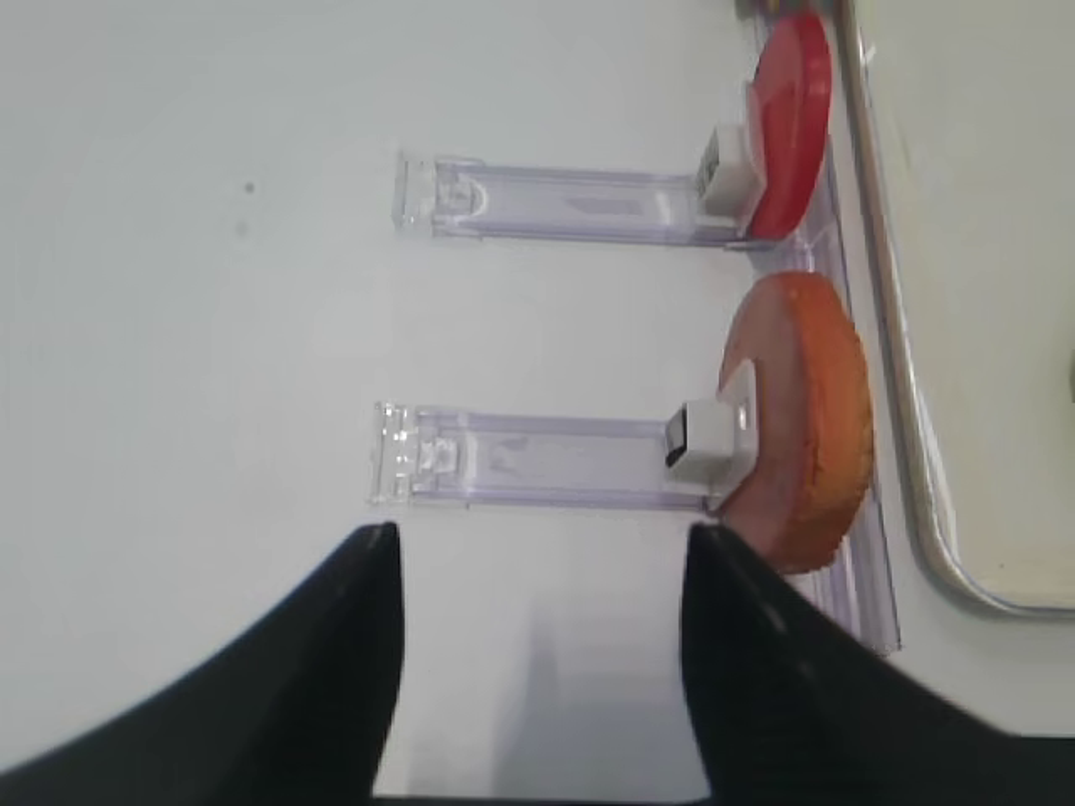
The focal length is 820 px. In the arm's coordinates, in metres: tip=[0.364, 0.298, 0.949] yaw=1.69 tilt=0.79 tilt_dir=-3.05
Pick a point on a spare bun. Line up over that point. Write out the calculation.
Spare bun: at (808, 422)
Where the gripper would land: (529, 653)
Gap right in the picture ≈ 0.075 m
Gap up in the picture ≈ 0.050 m
Picture right, in the arm's axes = (cos(yaw), sin(yaw)) = (cos(1.69), sin(1.69)) = (-0.119, 0.993)
Picture up, in the arm's axes = (-sin(yaw), cos(yaw)) = (-0.993, -0.119)
Move = gap right × picture right + gap up × picture up = 0.075 × (-0.119, 0.993) + 0.050 × (-0.993, -0.119) = (-0.059, 0.069) m
Goal = tip + move = (0.364, 0.298) + (-0.059, 0.069) = (0.305, 0.367) m
Length of the move = √((-0.059)² + 0.069²) = 0.091 m
Lined up before the move (within 0.02 m)? 0.091 ≥ 0.02, so no
